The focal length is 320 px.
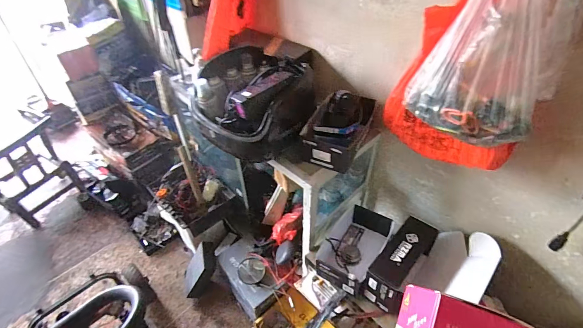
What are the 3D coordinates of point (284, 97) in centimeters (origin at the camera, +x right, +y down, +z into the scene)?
(-1.8, -17.9, 85.8)

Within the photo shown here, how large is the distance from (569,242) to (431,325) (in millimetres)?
827

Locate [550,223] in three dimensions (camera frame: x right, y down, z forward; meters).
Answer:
(0.668, 0.153, 0.823)

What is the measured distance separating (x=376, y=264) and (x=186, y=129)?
986mm

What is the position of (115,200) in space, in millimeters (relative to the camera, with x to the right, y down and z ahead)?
(-978, 205, 1767)

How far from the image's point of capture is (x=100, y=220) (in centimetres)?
172.9

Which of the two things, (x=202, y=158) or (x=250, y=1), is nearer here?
(x=250, y=1)

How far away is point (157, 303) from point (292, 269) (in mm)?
631

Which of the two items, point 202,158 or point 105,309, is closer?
point 105,309

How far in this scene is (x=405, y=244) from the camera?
36.62 inches

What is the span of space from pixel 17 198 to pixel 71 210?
0.250m

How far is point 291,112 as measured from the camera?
894 mm

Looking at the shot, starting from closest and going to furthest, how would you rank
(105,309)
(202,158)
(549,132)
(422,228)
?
(549,132) → (422,228) → (105,309) → (202,158)

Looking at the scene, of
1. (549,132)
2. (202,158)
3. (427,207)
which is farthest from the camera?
(202,158)

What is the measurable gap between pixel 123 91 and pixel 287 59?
3.357 feet

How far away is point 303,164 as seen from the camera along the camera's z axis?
916 millimetres

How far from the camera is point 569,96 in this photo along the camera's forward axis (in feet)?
2.104

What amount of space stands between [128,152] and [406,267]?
4.408 ft

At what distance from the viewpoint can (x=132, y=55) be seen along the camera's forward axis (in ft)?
5.837

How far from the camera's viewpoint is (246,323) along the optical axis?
53.67 inches

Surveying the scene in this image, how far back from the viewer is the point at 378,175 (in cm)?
115.4

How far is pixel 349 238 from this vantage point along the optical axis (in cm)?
114.3

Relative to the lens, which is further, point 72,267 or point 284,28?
point 72,267
